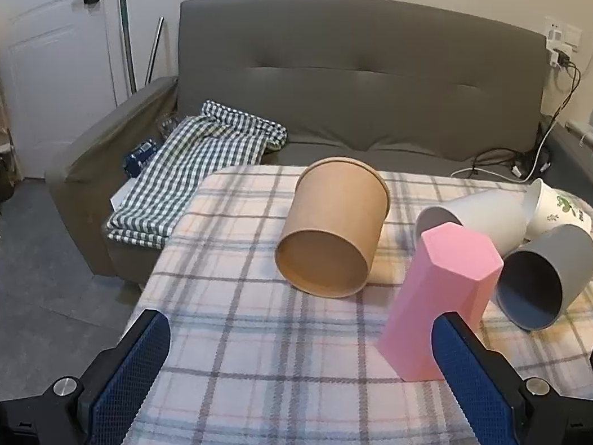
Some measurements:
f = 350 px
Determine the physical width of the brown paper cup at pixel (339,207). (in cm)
I'd say 7.1 centimeters.
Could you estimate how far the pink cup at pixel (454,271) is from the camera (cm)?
Somewhere near 16.9 centimeters.
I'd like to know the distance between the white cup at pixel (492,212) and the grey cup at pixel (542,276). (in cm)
I'd say 9.1 centimeters.
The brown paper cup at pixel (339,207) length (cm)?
Around 11.8 centimeters long.
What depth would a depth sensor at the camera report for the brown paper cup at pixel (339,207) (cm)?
Maybe 25.2 centimeters.
